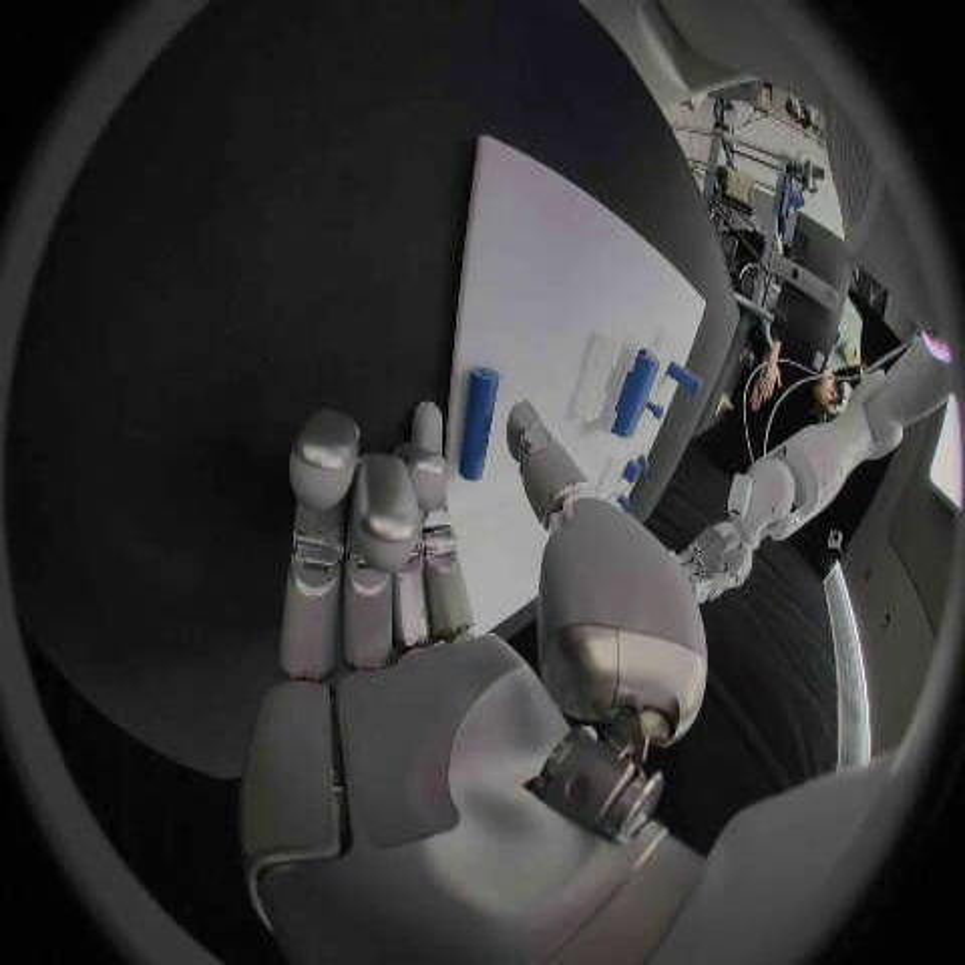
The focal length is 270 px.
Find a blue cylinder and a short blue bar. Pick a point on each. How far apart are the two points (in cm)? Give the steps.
Blue cylinder: pixel (640, 389), depth ≈ 18.8 cm
Short blue bar: pixel (479, 423), depth ≈ 13.2 cm
Offset in the image plane ≈ 13.6 cm
Depth offset = 18.8 - 13.2 = 5.6 cm
Distance = √(offset in the image plane² + depth offset²) = √(13.6² + 5.6²) = 14.7 cm
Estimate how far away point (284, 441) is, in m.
0.099
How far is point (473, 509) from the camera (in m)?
0.188
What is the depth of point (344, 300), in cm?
8.7
